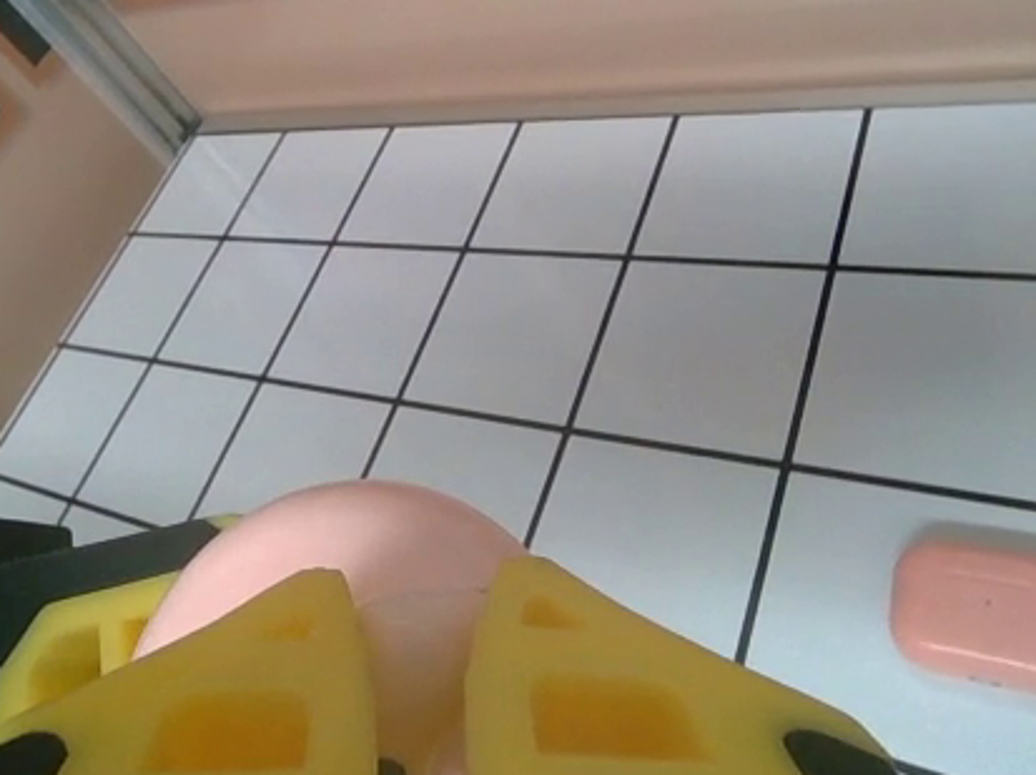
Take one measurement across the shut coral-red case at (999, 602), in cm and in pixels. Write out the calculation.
Actual span ≈ 4.3 cm
Endpoints: (987, 684), (1007, 552)
Span in pixels = √((1007 − 987)² + (684 − 552)²) = 134 px
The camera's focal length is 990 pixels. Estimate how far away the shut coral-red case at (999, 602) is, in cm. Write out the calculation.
Depth = focal length × actual span / span in pixels = 990 × 4.3 / 134 = 31.8 cm
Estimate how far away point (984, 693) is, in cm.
32.6
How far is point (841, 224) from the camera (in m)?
0.460
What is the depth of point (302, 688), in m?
0.070
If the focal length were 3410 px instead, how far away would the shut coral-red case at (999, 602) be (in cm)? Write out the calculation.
Depth = focal length × actual span / span in pixels = 3410 × 4.3 / 134 = 109.4 cm
